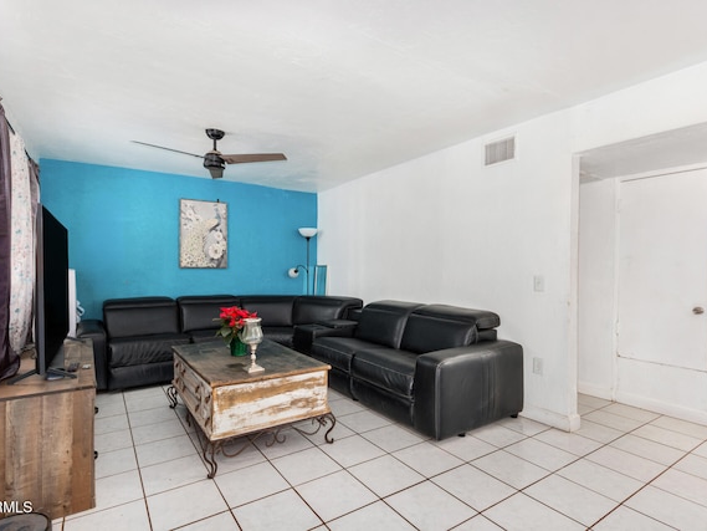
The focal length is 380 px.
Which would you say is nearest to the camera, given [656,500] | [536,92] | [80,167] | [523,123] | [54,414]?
[54,414]

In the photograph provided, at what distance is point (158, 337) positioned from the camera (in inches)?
156

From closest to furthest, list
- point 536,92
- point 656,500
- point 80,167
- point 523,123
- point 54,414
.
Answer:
point 54,414 → point 656,500 → point 536,92 → point 523,123 → point 80,167

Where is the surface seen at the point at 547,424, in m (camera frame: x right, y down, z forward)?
(1.55, 1.27, 3.12)

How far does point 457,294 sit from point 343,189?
2540mm

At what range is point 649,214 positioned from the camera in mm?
3556

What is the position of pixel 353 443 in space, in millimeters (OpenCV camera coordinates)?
(-3, 1257, 2713)

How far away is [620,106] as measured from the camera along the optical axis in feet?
8.92

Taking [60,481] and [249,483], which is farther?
[249,483]

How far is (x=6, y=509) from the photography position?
1.70 m

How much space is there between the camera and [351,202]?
216 inches

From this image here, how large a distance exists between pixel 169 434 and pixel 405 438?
1.74 metres

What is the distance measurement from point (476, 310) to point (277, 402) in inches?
78.9

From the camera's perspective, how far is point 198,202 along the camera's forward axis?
5.11m

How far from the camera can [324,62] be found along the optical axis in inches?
90.1

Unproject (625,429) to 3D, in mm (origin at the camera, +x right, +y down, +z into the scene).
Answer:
(2134, 1288, 3082)

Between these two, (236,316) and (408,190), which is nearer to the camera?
(236,316)

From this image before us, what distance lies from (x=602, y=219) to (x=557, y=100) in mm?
1570

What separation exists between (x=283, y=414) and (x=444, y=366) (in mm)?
1144

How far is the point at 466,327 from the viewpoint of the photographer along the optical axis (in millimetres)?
3255

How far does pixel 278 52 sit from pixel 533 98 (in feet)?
6.12

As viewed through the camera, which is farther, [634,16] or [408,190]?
[408,190]

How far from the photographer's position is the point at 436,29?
1.97 meters
